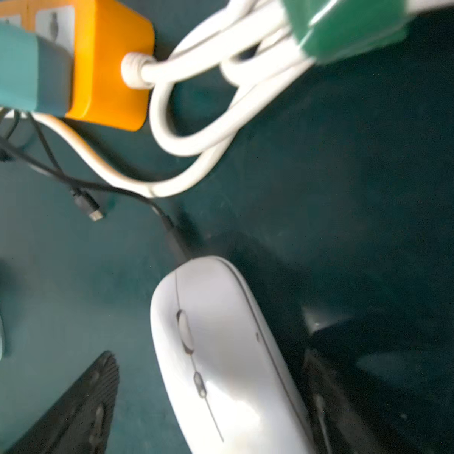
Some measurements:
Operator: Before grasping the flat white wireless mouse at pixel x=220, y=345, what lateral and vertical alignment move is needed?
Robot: right 0.005 m / up 0.014 m
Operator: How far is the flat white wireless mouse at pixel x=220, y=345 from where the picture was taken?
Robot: around 0.087 m
